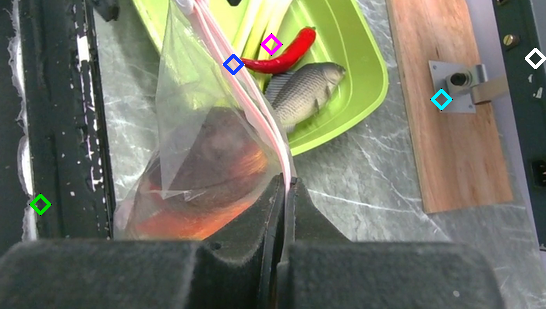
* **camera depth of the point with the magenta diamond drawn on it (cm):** 45.5
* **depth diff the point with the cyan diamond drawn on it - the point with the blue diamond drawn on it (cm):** 44.5
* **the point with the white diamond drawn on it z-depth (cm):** 28.5
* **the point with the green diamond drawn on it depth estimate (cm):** 35.4
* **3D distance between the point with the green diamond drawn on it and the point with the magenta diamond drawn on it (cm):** 31.9
